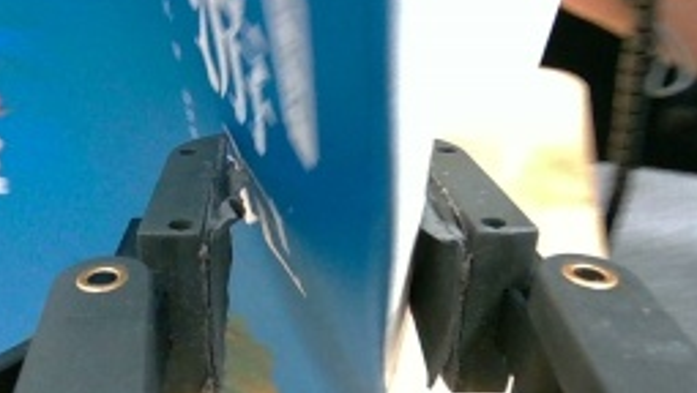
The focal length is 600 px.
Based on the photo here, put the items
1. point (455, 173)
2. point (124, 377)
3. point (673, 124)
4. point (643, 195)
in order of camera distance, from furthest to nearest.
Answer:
1. point (643, 195)
2. point (673, 124)
3. point (455, 173)
4. point (124, 377)

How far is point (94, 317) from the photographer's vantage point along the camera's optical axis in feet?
0.21

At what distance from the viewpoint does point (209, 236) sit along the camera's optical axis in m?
0.08

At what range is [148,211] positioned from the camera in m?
0.08

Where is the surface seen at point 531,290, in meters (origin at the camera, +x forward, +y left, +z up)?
(0.080, -0.023, -0.012)

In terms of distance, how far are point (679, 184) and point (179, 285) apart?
6.186 ft

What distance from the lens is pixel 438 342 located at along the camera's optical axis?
8.9cm

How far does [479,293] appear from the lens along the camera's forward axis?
0.09 meters

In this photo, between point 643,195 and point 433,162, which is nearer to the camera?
point 433,162

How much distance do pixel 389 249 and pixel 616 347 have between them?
1.27 inches

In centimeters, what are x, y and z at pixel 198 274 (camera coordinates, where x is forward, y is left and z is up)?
(7.8, 2.0, -1.0)

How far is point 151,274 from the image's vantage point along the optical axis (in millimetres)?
73

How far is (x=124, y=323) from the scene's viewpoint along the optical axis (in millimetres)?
63

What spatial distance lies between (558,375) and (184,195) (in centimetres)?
5.5

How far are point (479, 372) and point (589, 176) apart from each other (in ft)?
1.10

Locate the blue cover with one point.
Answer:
[105, 47]

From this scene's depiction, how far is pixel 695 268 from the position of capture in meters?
1.47

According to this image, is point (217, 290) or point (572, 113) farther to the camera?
point (572, 113)
